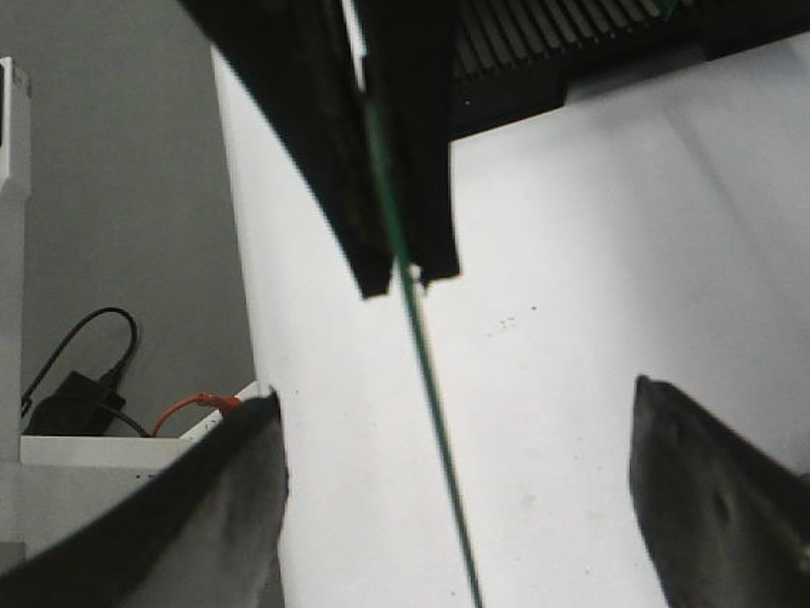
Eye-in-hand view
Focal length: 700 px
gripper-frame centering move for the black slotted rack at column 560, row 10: Right: 60 mm, up: 57 mm.
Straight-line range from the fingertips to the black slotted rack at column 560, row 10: 328 mm.
